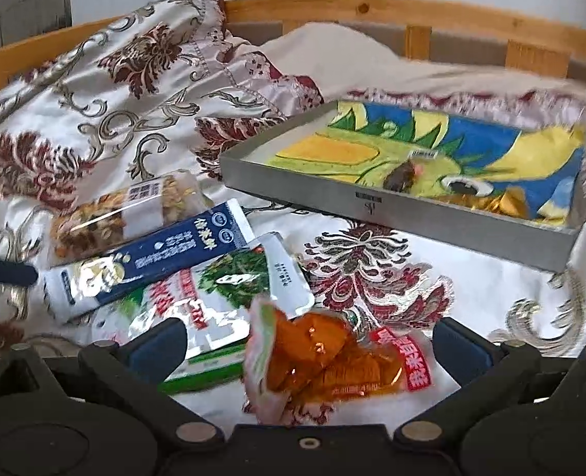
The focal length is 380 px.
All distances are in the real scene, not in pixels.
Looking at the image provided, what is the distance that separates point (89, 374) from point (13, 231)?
11.95 inches

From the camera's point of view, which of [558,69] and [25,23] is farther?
[25,23]

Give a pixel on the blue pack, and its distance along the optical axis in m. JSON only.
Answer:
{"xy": [150, 260], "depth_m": 0.283}

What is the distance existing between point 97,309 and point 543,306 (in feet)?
1.061

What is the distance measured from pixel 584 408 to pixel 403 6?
28.21 inches

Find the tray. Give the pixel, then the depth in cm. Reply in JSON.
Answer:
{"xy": [387, 203], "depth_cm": 29.4}

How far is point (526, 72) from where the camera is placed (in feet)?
1.760

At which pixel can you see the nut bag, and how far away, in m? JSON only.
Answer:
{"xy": [125, 218], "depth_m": 0.288}

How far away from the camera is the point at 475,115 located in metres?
0.486

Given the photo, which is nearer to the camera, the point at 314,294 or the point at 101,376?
the point at 101,376

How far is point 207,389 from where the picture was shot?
219 millimetres

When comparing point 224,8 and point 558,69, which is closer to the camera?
point 558,69

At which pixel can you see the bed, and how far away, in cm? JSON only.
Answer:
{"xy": [48, 121], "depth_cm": 42.0}

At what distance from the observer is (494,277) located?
9.67 inches

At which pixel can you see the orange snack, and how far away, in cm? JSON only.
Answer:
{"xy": [326, 362], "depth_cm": 20.5}

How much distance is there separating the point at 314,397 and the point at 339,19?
27.02 inches

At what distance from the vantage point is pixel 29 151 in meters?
0.391

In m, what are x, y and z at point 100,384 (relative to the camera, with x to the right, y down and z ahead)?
(-0.042, 0.031, 0.071)

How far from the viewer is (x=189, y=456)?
5.1 cm

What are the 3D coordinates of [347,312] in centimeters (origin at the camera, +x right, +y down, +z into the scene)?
(3.7, 5.1, 26.0)

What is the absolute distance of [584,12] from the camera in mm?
461

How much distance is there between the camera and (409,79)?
22.37 inches
